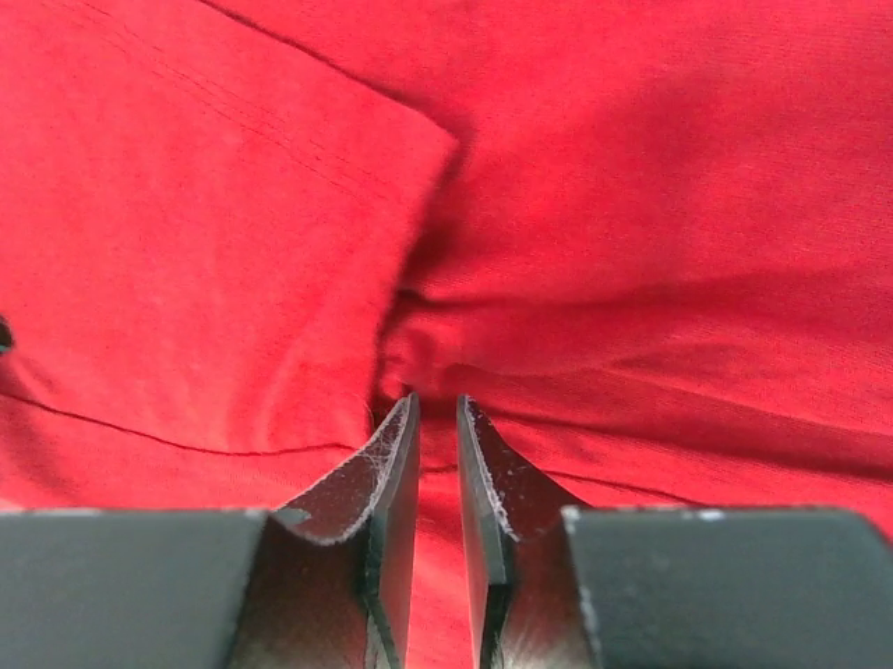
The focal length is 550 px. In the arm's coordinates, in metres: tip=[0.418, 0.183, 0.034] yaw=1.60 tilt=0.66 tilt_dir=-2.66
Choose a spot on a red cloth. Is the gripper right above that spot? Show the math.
Red cloth: at (603, 219)
Going straight down, the gripper lands at: (448, 397)
Gap right in the picture ≈ 0.040 m
Gap up in the picture ≈ 0.051 m
Picture right, in the arm's axes = (cos(yaw), sin(yaw)) = (cos(1.60), sin(1.60)) = (-0.029, 1.000)
Picture up, in the arm's axes = (-sin(yaw), cos(yaw)) = (-1.000, -0.029)
Move = gap right * picture right + gap up * picture up = 0.040 * (-0.029, 1.000) + 0.051 * (-1.000, -0.029) = (-0.052, 0.039) m
Goal = tip + move = (0.418, 0.183) + (-0.052, 0.039) = (0.366, 0.222) m
Length of the move = sqrt((-0.052)^2 + 0.039^2) = 0.065 m
Lined up (within 0.02 m)? 0.065 >= 0.02, so no
